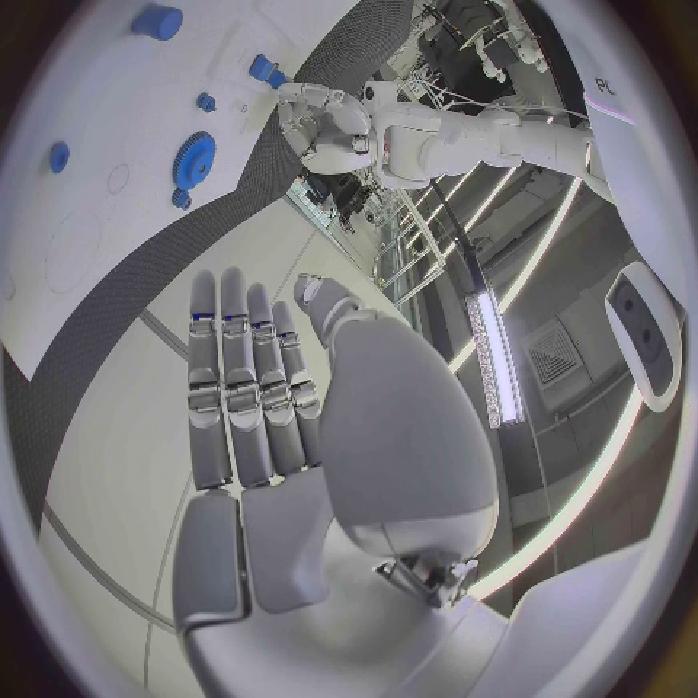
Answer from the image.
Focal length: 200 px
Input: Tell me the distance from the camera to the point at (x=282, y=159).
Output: Looks like 16.0in.
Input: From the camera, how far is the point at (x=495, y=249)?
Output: About 72.0in from the camera.
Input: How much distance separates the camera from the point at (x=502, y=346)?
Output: About 19.3in from the camera.
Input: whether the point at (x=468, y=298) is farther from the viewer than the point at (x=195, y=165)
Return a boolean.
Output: true
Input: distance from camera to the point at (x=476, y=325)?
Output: The depth is 22.1in.
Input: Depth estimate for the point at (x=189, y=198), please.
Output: 7.4in.
